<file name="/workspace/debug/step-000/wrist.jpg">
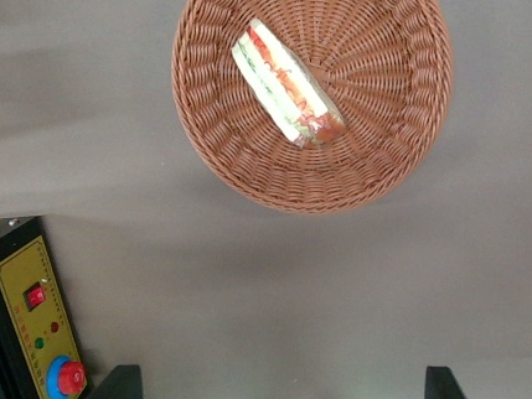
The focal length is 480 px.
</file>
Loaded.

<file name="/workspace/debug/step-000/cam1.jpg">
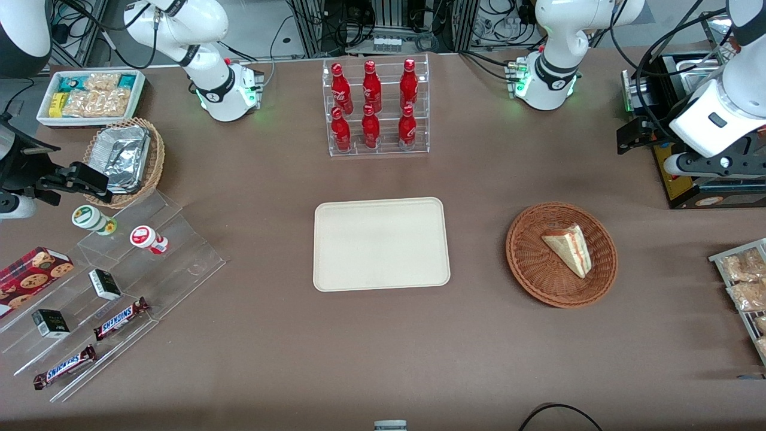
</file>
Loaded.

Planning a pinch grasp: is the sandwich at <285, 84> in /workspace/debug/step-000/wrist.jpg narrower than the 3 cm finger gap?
no
